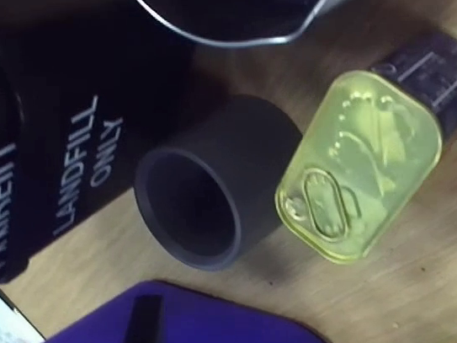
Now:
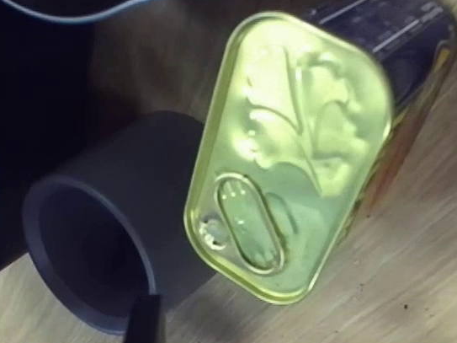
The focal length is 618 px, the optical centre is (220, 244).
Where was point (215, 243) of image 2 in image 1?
[296, 214]
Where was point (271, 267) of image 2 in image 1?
[336, 237]
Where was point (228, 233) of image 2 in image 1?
[307, 209]
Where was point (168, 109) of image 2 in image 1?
[253, 94]
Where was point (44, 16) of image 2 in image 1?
[186, 32]
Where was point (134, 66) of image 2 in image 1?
[229, 56]
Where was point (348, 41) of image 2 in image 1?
[416, 99]
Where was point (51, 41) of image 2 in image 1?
[171, 35]
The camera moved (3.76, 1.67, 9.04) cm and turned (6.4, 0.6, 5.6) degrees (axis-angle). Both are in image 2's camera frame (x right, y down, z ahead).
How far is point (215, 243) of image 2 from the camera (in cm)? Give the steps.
In image 1: (296, 214)
Lens distortion: small
With the camera's turn undone = (296, 214) rotated by (-6.4, -0.6, -5.6) degrees = (290, 276)
Disparity in x = 290 - 215 = 75 px
Pixels from centre = 290 - 220 = 70 px
Depth = (focal length * move right - pixels from centre * move ahead) / disparity = (618 * 3.76 - 70 * 9.04) / 75 = (2323.68 - 632.8) / 75 = 1690.88 / 75 = 22.5 cm
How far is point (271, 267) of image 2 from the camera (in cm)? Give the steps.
In image 1: (336, 237)
Lens distortion: small
With the camera's turn undone = (336, 237) rotated by (-6.4, -0.6, -5.6) degrees = (332, 295)
Disparity in x = 332 - 271 = 61 px
Pixels from centre = 332 - 220 = 112 px
Depth = (focal length * move right - pixels from centre * move ahead) / disparity = (618 * 3.76 - 112 * 9.04) / 61 = (2323.68 - 1012.48) / 61 = 1311.2 / 61 = 21.5 cm
